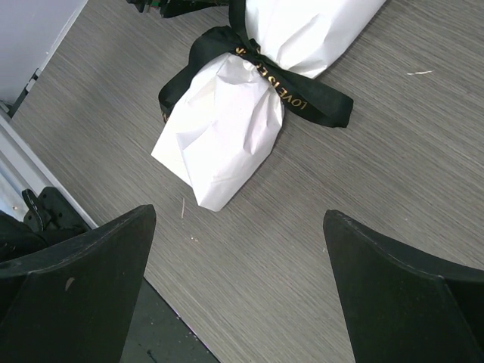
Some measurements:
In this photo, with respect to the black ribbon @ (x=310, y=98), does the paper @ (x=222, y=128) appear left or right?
Left
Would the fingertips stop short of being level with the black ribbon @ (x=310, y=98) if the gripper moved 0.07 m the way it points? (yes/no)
Yes
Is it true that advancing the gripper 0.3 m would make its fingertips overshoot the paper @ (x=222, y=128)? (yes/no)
Yes
